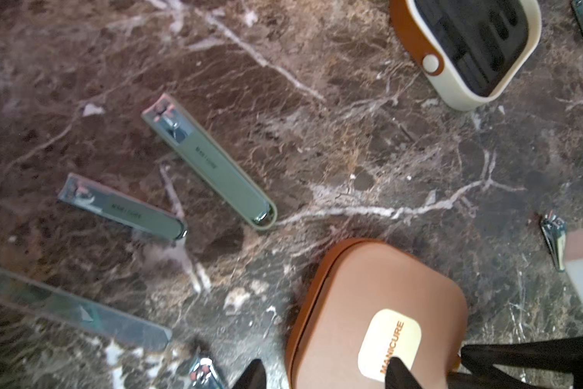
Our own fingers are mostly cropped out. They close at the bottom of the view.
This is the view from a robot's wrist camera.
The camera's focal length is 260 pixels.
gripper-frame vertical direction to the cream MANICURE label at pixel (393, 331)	Down
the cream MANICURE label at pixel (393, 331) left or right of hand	Right
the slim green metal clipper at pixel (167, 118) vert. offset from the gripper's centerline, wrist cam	73 millimeters up
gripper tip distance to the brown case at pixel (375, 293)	70 millimeters
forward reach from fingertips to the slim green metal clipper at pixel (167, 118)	81 millimeters
